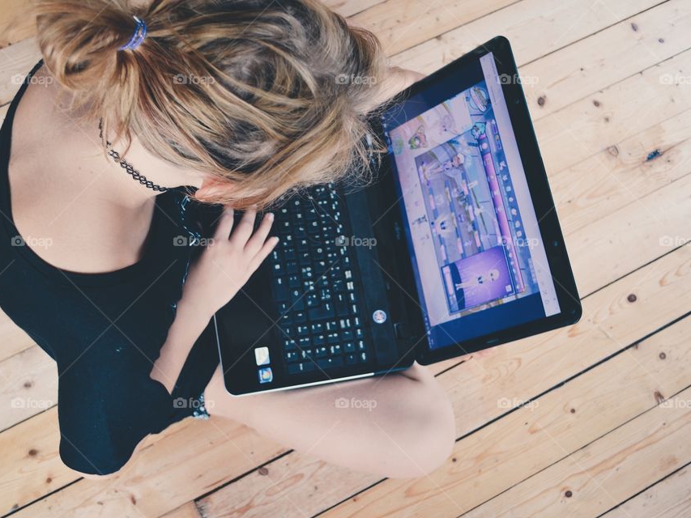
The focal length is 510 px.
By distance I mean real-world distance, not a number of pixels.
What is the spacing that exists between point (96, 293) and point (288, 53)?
17.4 inches

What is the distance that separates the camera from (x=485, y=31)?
1.31 metres

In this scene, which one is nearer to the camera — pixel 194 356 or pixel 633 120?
pixel 194 356

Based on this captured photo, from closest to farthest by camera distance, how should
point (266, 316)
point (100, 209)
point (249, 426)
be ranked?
point (100, 209)
point (266, 316)
point (249, 426)

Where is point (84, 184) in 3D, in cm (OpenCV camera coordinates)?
(-36, -10, 71)

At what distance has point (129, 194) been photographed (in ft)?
2.46

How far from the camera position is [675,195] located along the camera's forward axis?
130 cm

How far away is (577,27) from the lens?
4.32ft

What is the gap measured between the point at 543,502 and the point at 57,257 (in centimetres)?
118

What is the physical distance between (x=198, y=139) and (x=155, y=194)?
24 centimetres

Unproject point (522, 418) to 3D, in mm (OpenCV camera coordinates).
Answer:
(429, 389, 1243)

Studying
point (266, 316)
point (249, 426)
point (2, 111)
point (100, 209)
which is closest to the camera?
point (100, 209)

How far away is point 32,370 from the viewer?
1.18 meters

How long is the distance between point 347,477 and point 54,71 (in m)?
1.03

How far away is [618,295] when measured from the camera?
1.26 meters

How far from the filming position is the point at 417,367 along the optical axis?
3.44 ft

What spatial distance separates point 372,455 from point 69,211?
2.24ft

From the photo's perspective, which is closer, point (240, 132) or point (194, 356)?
point (240, 132)

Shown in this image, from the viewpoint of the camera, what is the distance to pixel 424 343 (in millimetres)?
839

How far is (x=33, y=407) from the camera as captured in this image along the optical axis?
1.17 metres

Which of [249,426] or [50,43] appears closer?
[50,43]

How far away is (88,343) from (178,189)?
0.93 ft

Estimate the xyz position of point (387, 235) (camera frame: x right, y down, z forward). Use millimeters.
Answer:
(74, -42, 896)
